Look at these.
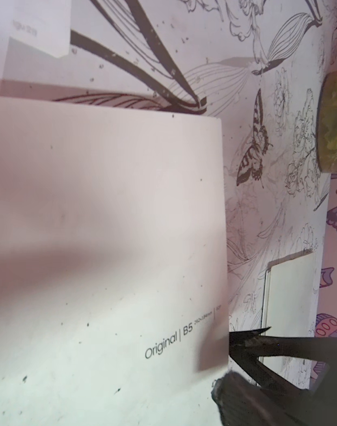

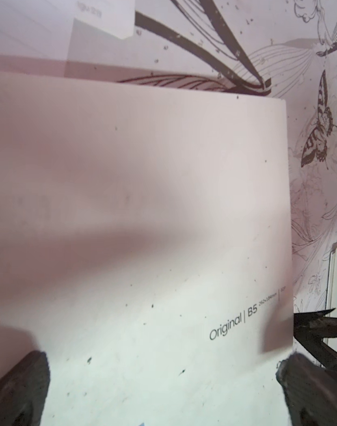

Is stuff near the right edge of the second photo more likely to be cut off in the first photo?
No.
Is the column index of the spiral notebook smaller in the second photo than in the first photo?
No.
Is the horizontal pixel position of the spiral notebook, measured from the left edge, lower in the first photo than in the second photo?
Yes.
